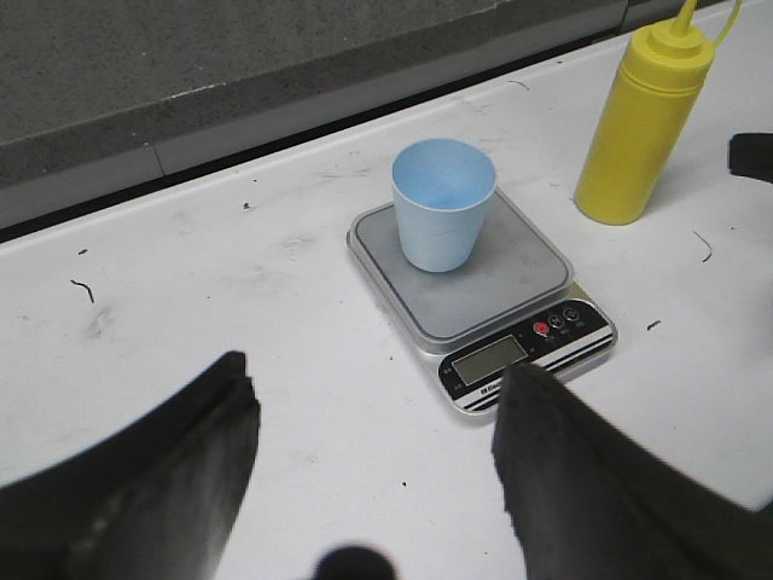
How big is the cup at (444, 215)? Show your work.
Actual span ≈ 9.9 cm
Endpoints: (444, 139), (444, 271)
Apparent span = 271 - 139 = 132 px
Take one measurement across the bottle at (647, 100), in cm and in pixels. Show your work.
Actual span ≈ 6.2 cm
Endpoints: (613, 84), (686, 119)
Apparent span = sqrt((686 - 613)^2 + (119 - 84)^2) = 81 px
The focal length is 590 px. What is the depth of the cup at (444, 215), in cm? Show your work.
Distance = focal length * actual span / apparent span = 590 * 9.9 / 132 = 44.2 cm
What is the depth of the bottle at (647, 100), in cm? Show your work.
Distance = focal length * actual span / apparent span = 590 * 6.2 / 81 = 45.2 cm
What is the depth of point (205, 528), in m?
0.091
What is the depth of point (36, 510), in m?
0.064
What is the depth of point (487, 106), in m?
0.664
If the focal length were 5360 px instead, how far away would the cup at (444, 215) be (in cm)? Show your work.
Distance = focal length * actual span / apparent span = 5360 * 9.9 / 132 = 402.0 cm
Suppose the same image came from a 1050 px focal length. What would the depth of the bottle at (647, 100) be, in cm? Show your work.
Distance = focal length * actual span / apparent span = 1050 * 6.2 / 81 = 80.4 cm
